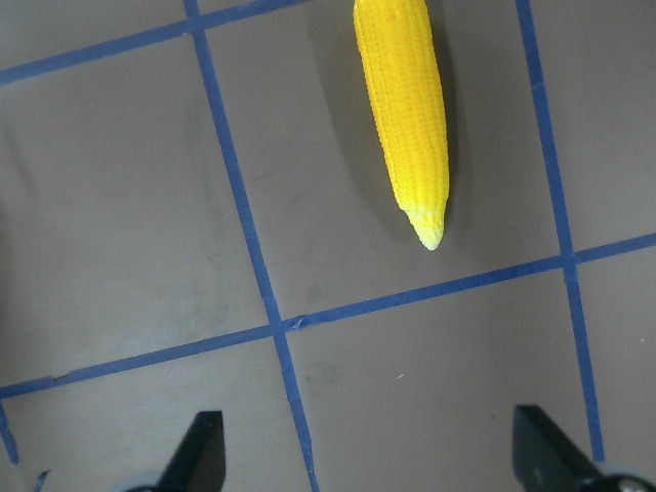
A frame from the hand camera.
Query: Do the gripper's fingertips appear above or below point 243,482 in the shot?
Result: Above.
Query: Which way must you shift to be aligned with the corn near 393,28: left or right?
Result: Right.
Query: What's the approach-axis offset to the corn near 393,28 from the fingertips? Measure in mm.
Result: Roughly 161 mm.
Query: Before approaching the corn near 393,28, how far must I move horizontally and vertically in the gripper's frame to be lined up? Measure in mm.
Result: Right 26 mm, then up 181 mm.
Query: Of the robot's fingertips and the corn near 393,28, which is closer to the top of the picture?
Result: The corn near 393,28.
